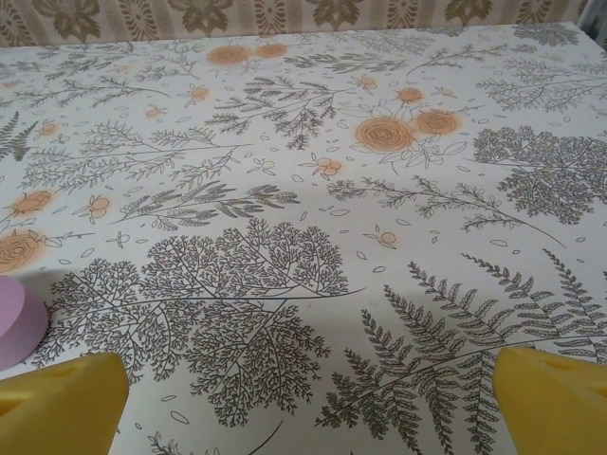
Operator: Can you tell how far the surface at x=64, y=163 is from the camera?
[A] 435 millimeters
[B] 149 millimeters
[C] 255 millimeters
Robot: [C]
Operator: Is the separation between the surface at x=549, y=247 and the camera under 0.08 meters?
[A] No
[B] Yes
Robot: [A]
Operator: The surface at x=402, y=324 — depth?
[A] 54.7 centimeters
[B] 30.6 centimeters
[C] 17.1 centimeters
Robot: [C]
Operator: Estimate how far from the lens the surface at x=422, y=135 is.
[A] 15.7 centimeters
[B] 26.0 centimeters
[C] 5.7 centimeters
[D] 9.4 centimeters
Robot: [B]
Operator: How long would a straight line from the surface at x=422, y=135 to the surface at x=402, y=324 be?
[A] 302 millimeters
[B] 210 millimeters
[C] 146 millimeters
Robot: [C]
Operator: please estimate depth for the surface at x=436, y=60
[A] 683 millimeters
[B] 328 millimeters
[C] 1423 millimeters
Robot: [B]
